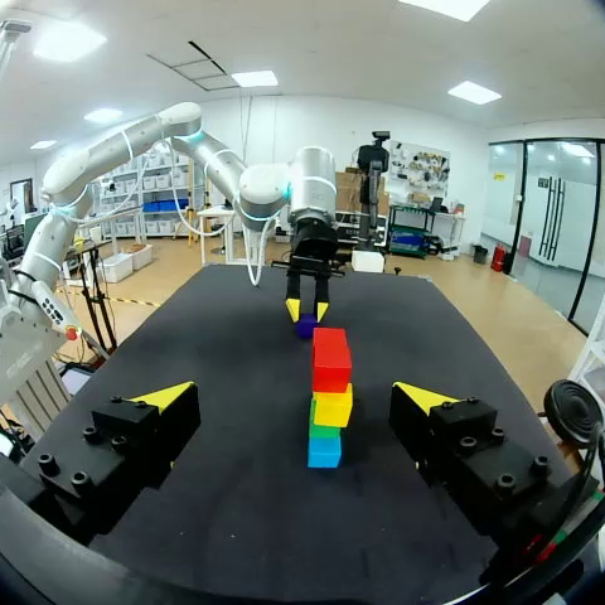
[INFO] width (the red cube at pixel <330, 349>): 3 centimetres.
